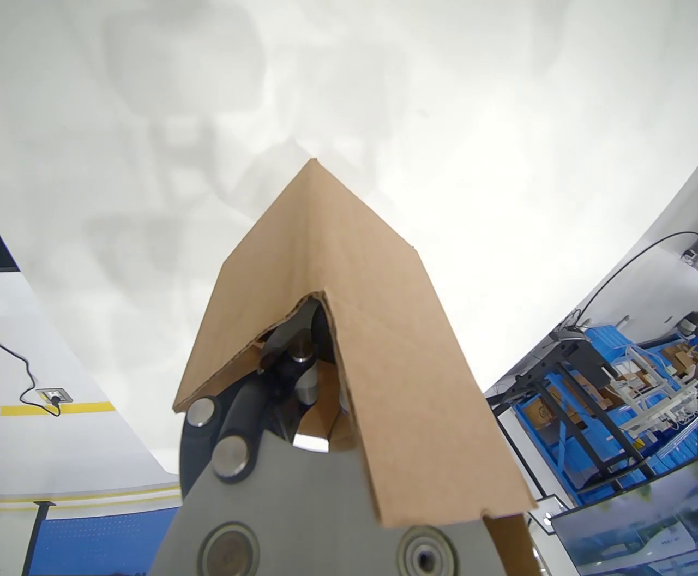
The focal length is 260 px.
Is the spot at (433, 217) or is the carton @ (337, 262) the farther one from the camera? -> the spot at (433, 217)
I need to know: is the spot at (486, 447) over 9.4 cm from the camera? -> no
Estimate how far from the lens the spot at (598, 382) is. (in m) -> about 1.664 m
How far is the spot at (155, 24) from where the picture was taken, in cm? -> about 11.0 cm
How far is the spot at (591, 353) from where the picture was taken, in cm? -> about 171.7 cm
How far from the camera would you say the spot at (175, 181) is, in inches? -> about 6.2 in
